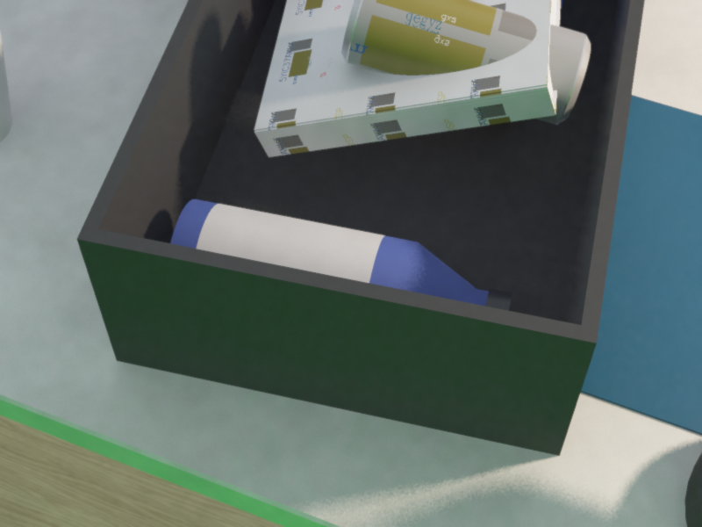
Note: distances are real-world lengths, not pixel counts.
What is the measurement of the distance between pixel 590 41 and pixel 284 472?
0.390 m

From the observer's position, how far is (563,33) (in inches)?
25.59

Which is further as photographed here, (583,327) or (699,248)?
(699,248)

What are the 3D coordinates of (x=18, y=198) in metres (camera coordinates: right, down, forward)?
(-0.214, -0.042, 0.752)

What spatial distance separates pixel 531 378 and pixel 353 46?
21.0 centimetres

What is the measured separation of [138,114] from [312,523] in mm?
240

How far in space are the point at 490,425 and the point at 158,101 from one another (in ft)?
0.833

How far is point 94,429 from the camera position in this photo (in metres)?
0.656

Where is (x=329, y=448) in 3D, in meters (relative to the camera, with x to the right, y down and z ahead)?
(-0.012, 0.103, 0.650)

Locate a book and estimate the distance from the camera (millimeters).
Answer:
(390, 104), 651 millimeters

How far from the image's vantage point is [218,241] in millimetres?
648

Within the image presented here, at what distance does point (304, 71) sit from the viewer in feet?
2.278

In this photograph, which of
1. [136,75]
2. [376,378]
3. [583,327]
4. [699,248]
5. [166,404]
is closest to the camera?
[583,327]

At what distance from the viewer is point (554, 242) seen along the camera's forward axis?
727mm

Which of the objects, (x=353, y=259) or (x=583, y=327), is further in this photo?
(x=353, y=259)

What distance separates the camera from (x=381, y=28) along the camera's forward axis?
64.4 cm

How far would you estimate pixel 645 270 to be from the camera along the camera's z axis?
71.6 cm

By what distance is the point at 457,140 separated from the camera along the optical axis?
30.53 inches
